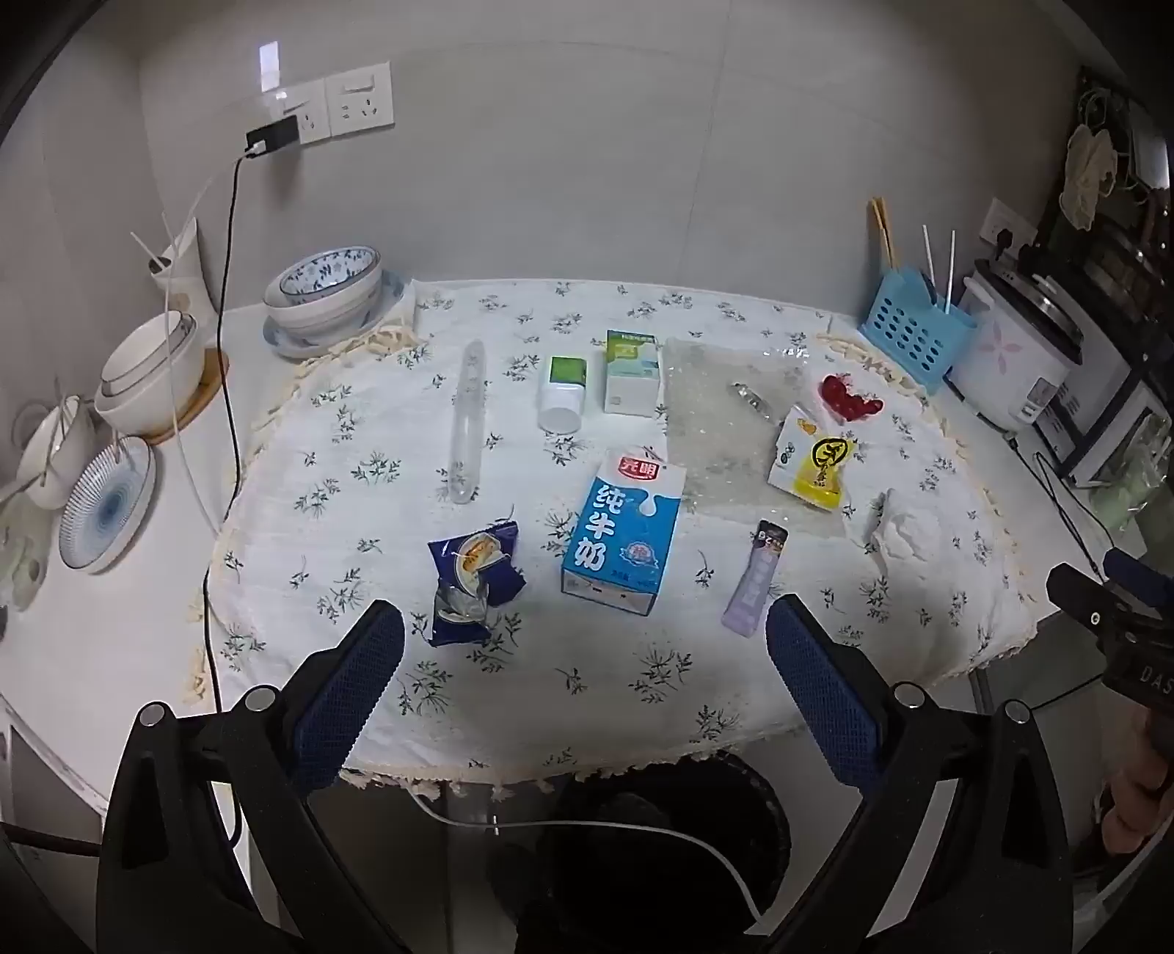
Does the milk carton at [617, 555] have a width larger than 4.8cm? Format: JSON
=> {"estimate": true}
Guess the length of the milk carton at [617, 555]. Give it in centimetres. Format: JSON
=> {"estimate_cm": 11.2}
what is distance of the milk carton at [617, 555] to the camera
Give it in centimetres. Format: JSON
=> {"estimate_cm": 28.8}
